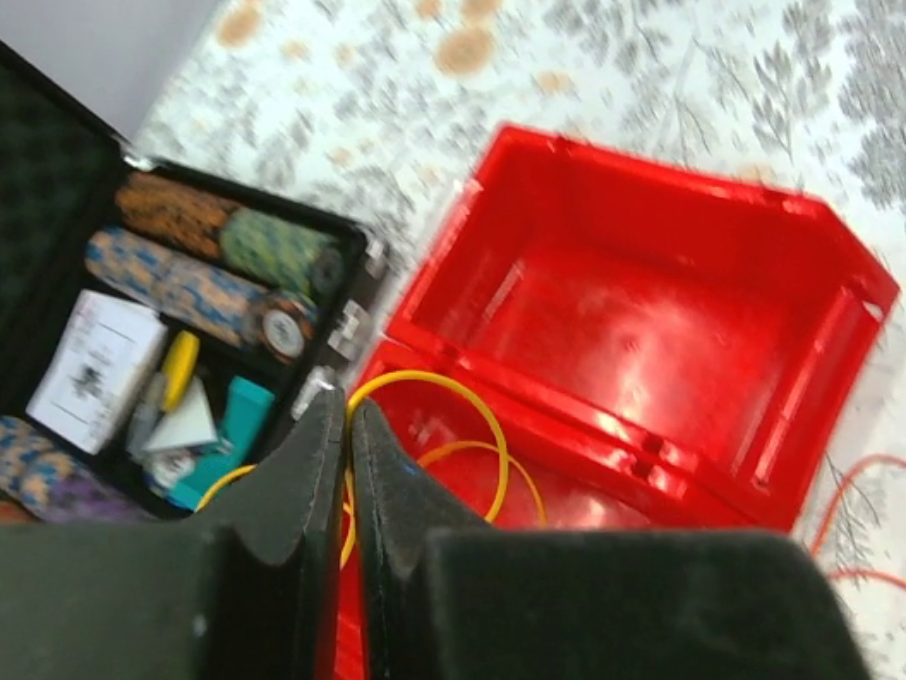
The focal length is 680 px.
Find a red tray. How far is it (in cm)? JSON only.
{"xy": [664, 328], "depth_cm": 33.7}
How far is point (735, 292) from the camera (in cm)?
32.8
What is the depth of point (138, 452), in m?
0.40
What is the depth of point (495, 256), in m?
0.35
